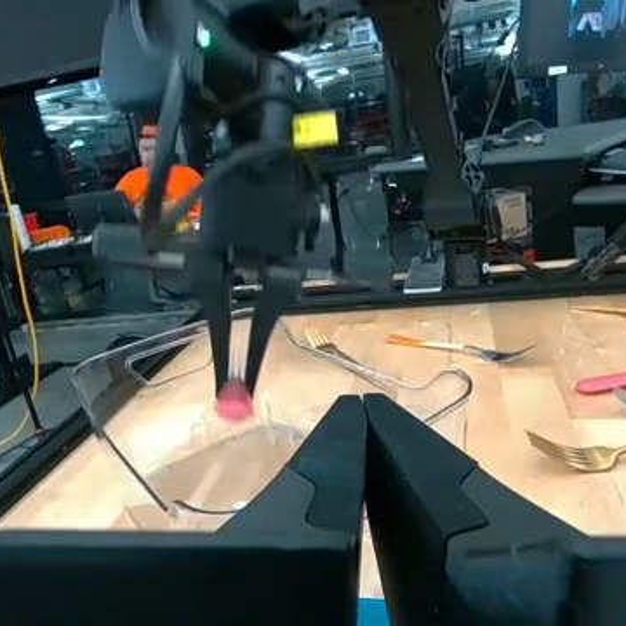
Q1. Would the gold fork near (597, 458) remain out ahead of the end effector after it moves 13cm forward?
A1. yes

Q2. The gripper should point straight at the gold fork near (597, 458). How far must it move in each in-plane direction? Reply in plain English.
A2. 19.0cm to the right and 16.7cm down in the gripper's frame.

